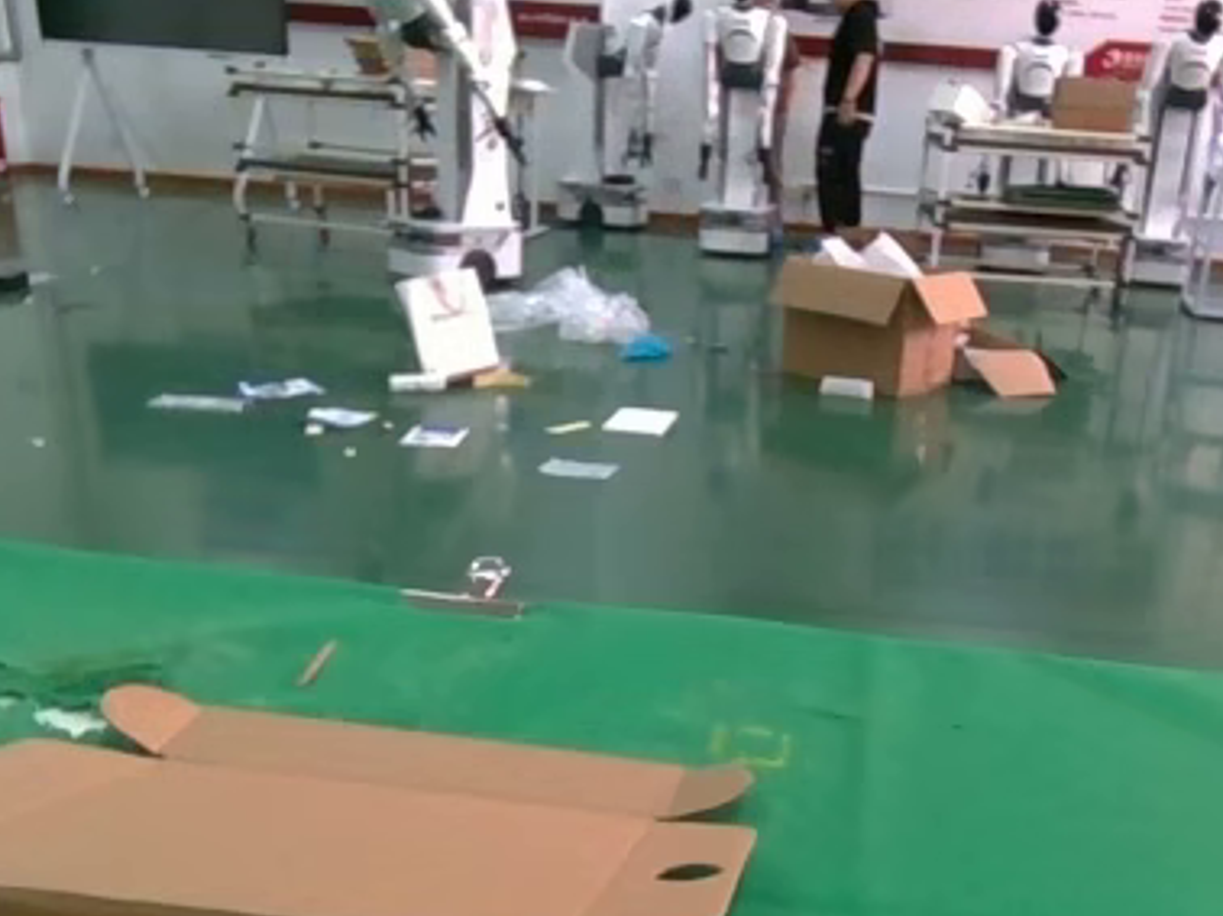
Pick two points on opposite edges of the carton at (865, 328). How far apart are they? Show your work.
Real size ≈ 56.5 cm
Edge pixels: (785, 320), (955, 338)
Size in pixels = √((955 - 785)² + (338 - 320)²) = 171 px
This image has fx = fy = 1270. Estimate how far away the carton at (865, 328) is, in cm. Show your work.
Distance = focal length × real size / size in pixels = 1270 × 56.5 / 171 = 419.6 cm
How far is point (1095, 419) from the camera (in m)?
3.999
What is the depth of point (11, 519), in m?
2.729
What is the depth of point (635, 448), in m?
3.488
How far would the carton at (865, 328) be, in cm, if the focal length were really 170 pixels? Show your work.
Distance = focal length × real size / size in pixels = 170 × 56.5 / 171 = 56.2 cm
